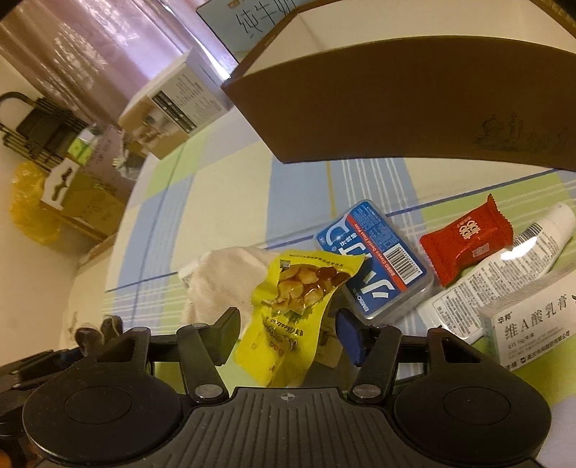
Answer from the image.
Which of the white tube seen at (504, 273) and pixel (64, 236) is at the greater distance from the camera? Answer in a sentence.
That's pixel (64, 236).
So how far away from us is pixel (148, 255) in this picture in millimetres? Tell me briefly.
366 mm from the camera.
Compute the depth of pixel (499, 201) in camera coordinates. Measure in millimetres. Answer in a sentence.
I'd say 163 mm.
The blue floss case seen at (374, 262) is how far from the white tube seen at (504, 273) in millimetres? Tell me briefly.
roughly 93 mm
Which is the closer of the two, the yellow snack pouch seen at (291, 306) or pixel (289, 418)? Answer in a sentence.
Pixel (289, 418) is nearer.
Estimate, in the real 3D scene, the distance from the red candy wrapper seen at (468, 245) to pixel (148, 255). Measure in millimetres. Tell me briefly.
Around 393 mm.
